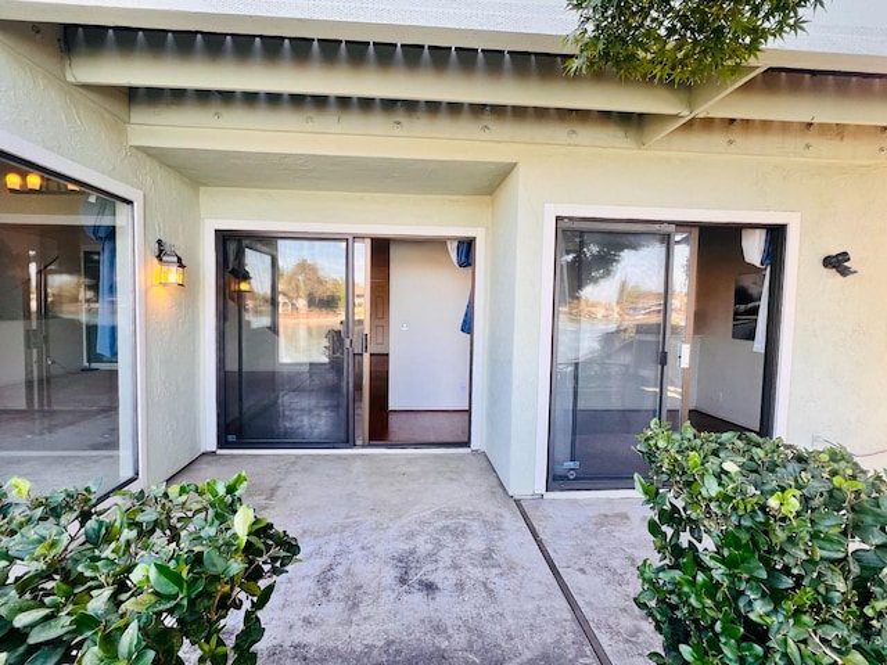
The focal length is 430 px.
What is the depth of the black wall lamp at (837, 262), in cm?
359.2
